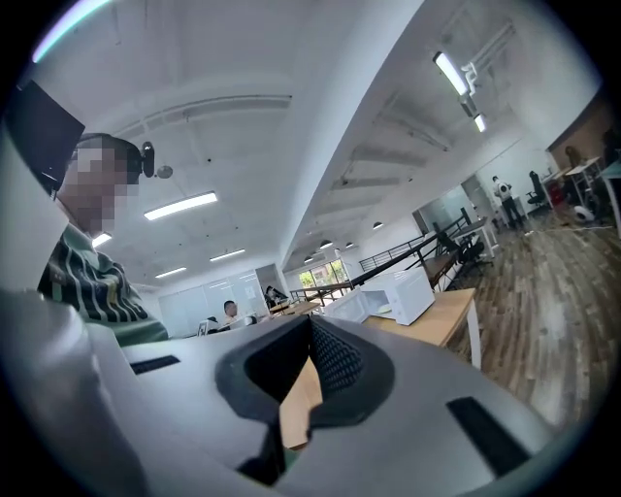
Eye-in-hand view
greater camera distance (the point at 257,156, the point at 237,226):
the point at 237,226
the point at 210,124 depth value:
1.55 m
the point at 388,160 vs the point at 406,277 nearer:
the point at 406,277
